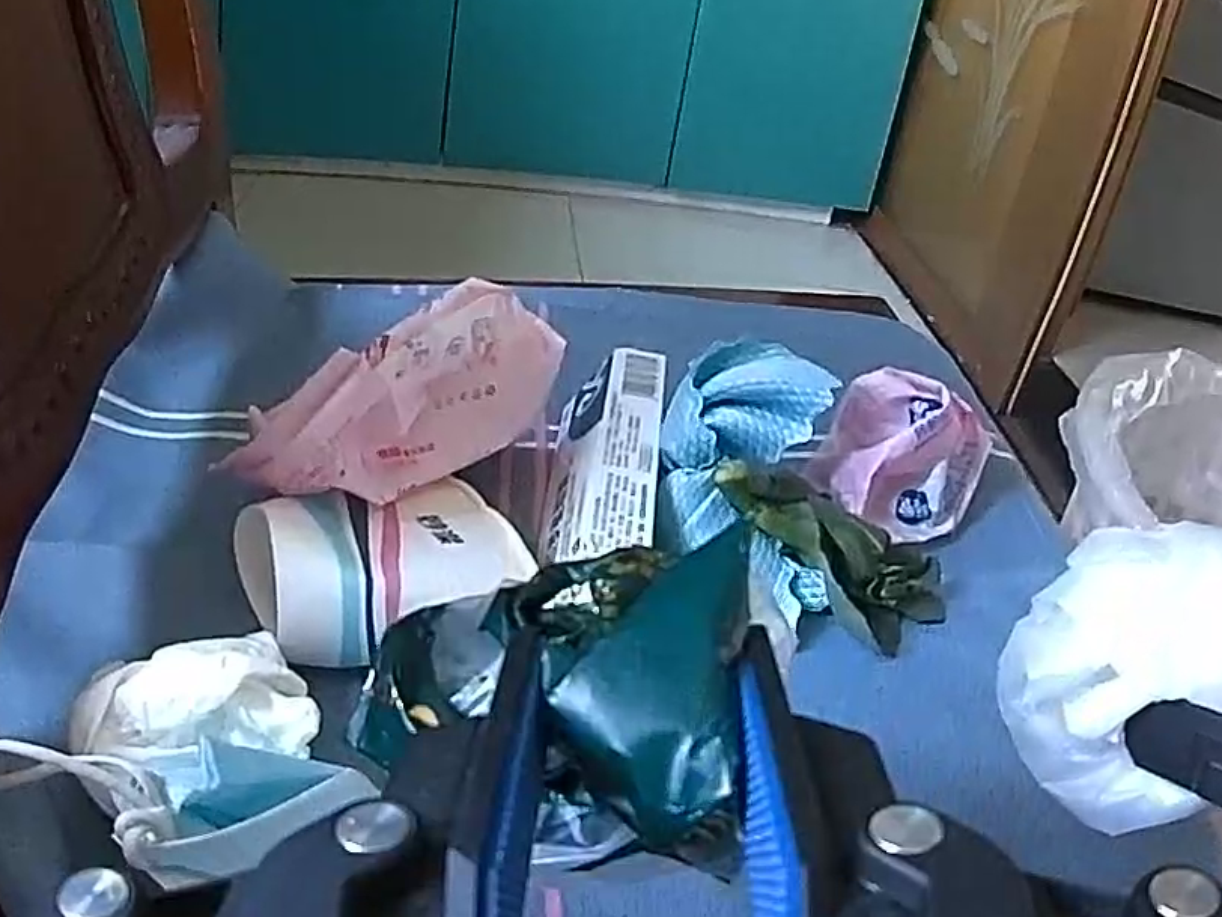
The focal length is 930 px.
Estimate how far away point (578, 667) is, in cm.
11.0
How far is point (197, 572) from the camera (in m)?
0.30
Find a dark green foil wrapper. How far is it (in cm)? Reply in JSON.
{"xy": [656, 693], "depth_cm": 10.6}
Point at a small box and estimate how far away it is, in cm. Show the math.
Pixel: (611, 452)
Opposite edges: (565, 452), (658, 461)
Apparent span = √((658 - 565)² + (461 - 452)²) = 93 px
Actual span ≈ 3.4 cm
Distance = focal length × actual span / apparent span = 930 × 3.4 / 93 = 34.0 cm
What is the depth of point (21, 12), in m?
0.23
